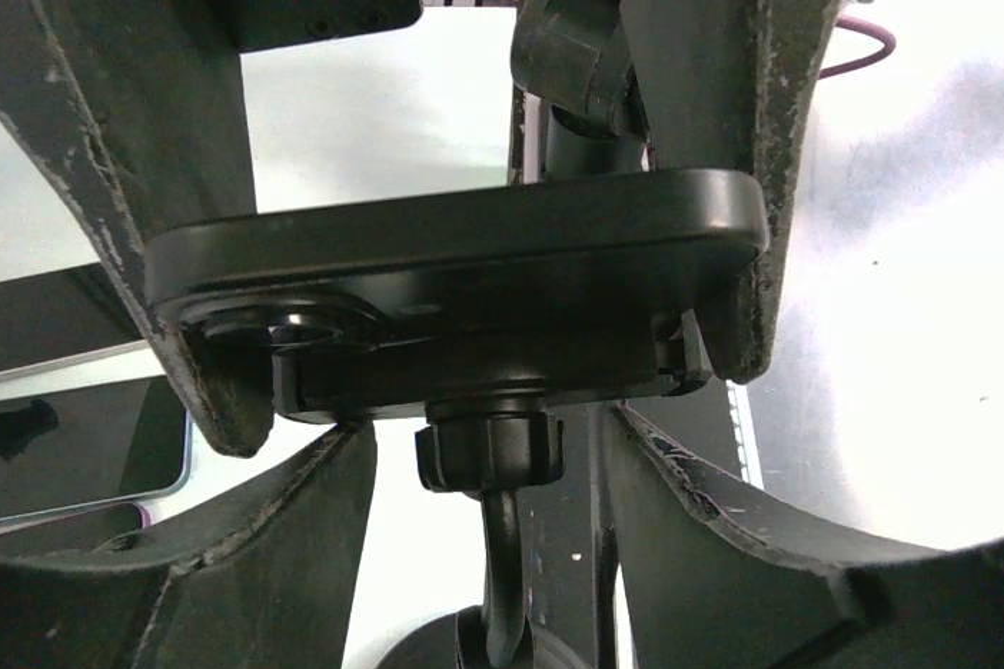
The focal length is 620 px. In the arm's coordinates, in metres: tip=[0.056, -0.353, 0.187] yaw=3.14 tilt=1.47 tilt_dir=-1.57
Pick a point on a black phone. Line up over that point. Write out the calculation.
Black phone: at (76, 532)
Where the gripper would land: (494, 579)
Error right in the picture ≈ -0.210 m
Error up in the picture ≈ 0.023 m
Picture right, in the arm's axes = (cos(yaw), sin(yaw)) = (cos(3.14), sin(3.14)) = (-1.000, 0.002)
Picture up, in the arm's axes = (-sin(yaw), cos(yaw)) = (-0.002, -1.000)
Move = error right × picture right + error up × picture up = -0.210 × (-1.000, 0.002) + 0.023 × (-0.002, -1.000) = (0.210, -0.023) m
Goal = tip + move = (0.056, -0.353) + (0.210, -0.023) = (0.266, -0.376) m
Distance to move = √(0.210² + (-0.023)²) = 0.211 m
Lined up already (within 0.02 m)? 0.211 ≥ 0.02, so no
